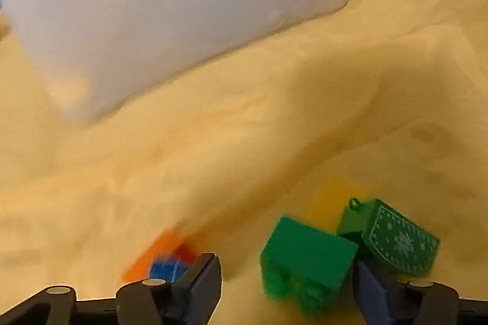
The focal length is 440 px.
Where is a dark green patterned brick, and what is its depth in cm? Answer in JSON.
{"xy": [393, 237], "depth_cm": 15.5}
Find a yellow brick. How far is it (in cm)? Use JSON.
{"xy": [332, 197], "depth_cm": 18.3}
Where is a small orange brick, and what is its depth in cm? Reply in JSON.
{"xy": [163, 247], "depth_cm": 18.7}
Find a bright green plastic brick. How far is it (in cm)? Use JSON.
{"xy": [306, 266], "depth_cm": 14.8}
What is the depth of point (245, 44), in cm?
29.7
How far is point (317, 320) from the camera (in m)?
0.163
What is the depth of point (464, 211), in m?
0.187
